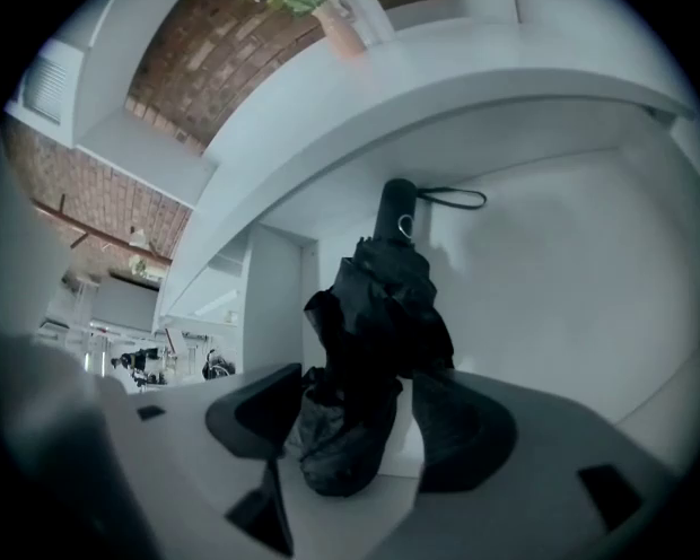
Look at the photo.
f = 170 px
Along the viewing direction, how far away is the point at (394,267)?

The distance between the lens and the point at (394,267) is 9.4 centimeters.

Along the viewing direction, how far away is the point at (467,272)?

The distance between the lens and the point at (467,272) is 15.1 centimeters.

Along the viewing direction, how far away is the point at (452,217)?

The distance between the lens and the point at (452,217) is 16.9 centimeters.

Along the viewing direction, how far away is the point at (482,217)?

The distance between the lens and the point at (482,217) is 15.3 centimeters.

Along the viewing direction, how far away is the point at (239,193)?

The distance between the lens and the point at (239,193) is 18.6 centimeters.

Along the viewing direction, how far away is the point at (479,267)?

The distance between the lens and the point at (479,267) is 14.7 centimeters.

